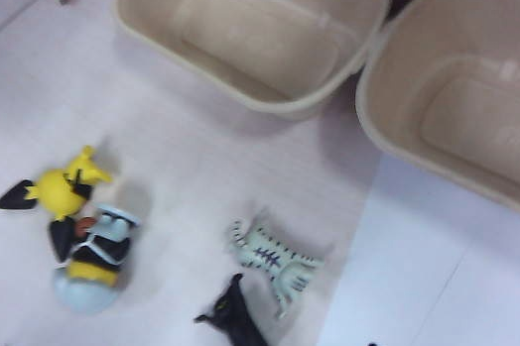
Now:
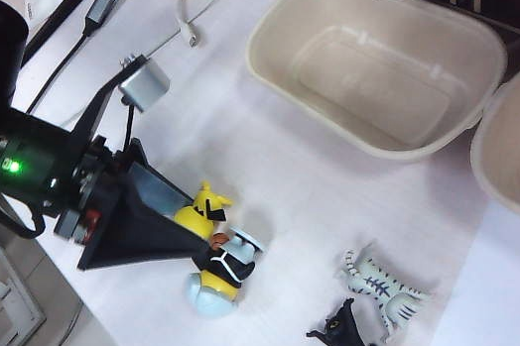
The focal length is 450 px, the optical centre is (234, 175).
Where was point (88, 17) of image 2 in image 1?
out of view
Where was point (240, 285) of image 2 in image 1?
[118, 268]
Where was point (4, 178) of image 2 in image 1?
moved
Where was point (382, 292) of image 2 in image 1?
[273, 264]
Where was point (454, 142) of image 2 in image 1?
[340, 91]
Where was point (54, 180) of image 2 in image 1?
moved
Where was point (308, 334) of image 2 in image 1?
[196, 319]
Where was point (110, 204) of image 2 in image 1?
moved
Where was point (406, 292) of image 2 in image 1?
[298, 261]
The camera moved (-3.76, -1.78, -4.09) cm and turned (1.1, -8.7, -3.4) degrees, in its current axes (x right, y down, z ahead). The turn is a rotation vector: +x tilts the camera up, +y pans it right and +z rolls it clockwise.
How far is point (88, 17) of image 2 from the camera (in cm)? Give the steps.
Match in image 1: out of view, so can't triangulate
Depth ≈ 53.7 cm
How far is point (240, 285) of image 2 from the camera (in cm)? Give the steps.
Match in image 1: (118, 268)
Lens distortion: small
With the camera's turn undone = (118, 268) rotated by (-1.1, 8.7, 3.4) degrees = (183, 269)
Disparity in x = 183 − 240 = -57 px
Pixels from centre = 183 − 234 = -51 px
Depth = (focal length × move right − pixels from centre × move ahead) / disparity = (450 × (-3.76) − (-51) × (-4.09)) / (-57) = (-1692 − 208.59) / (-57) = -1900.59 / (-57) = 33.3 cm
